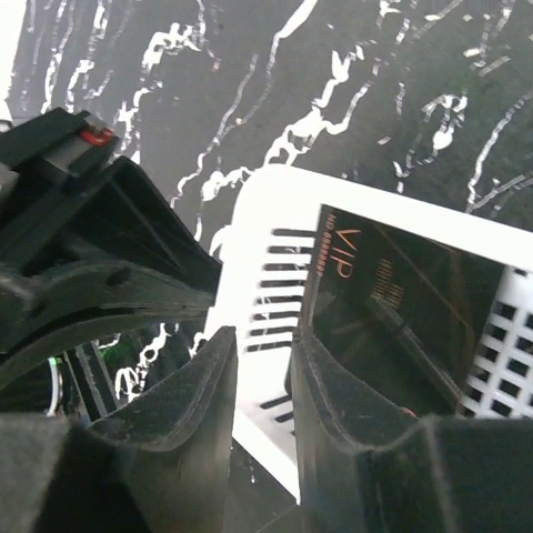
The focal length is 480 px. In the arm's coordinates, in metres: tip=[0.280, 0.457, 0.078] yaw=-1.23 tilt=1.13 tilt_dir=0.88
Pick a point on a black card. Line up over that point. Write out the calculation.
Black card: pixel (400, 294)
Where the gripper would land: (262, 333)
Offset right in the picture ≈ 0.020 m
Offset up in the picture ≈ 0.011 m
Picture right, in the arm's axes = (cos(yaw), sin(yaw)) = (cos(-1.23), sin(-1.23)) = (0.334, -0.942)
Picture up, in the arm's axes = (-sin(yaw), cos(yaw)) = (0.942, 0.334)
Move = offset right × picture right + offset up × picture up = 0.020 × (0.334, -0.942) + 0.011 × (0.942, 0.334) = (0.017, -0.015) m
Goal = tip + move = (0.280, 0.457) + (0.017, -0.015) = (0.297, 0.442) m
Length of the move = √(0.017² + (-0.015)²) = 0.023 m
Already lined up (within 0.02 m)? 0.023 ≥ 0.02, so no
